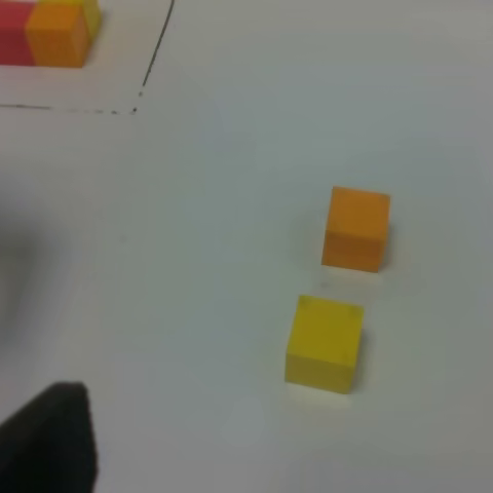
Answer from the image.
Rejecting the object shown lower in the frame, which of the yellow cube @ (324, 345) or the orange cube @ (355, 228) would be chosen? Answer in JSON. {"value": "the orange cube"}
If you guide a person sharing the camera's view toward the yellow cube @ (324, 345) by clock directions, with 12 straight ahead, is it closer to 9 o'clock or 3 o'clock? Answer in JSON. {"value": "3 o'clock"}
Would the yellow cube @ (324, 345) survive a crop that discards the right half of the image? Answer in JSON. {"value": "no"}
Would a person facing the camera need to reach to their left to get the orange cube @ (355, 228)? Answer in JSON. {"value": "yes"}
